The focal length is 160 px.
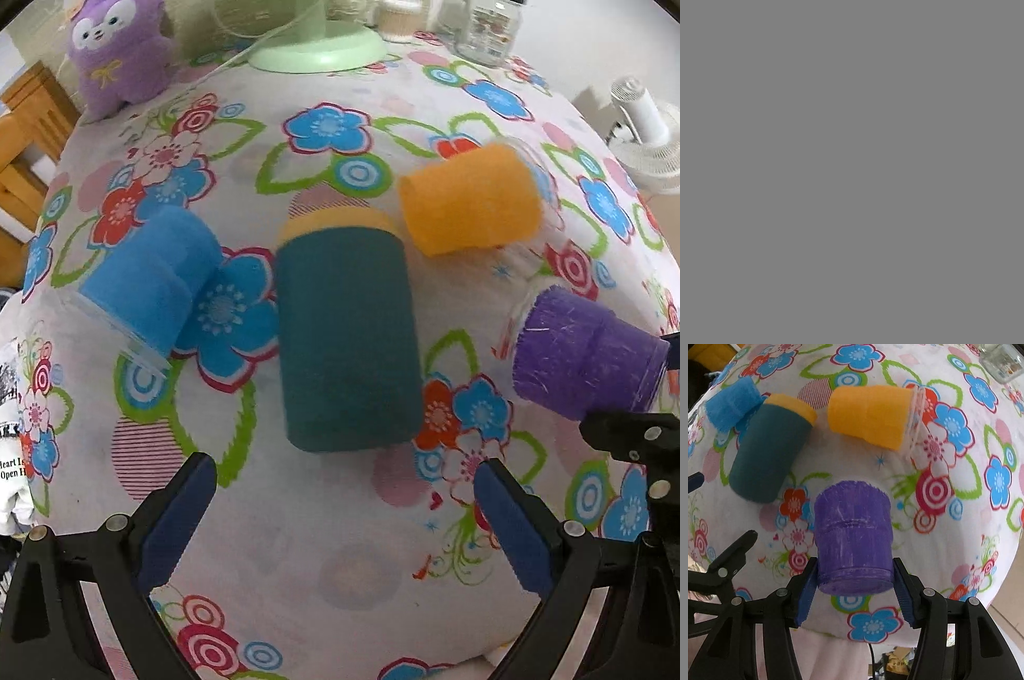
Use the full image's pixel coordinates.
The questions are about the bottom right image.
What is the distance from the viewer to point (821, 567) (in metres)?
0.095

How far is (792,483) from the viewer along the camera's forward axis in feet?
0.578

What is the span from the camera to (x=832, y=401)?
4.66 inches

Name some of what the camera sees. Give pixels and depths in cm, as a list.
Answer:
- purple cup (853, 538): 9.4 cm

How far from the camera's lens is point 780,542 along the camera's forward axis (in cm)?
18.4

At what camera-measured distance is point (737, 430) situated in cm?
16.8

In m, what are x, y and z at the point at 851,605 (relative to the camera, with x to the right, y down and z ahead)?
(-0.006, 0.129, 0.192)

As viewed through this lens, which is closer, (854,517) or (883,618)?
(854,517)

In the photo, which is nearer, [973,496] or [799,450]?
[799,450]

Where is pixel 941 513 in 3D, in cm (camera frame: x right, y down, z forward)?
(10.5, 0.1, 17.7)

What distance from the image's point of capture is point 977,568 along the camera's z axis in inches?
7.29

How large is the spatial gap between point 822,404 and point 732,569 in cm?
20.0

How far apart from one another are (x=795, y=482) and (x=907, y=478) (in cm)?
13.0

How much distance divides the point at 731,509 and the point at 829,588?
0.194 m

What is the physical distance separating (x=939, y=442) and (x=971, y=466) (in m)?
0.058

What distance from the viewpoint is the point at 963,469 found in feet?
0.559

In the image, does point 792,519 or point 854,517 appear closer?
point 854,517

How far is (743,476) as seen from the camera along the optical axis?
125mm
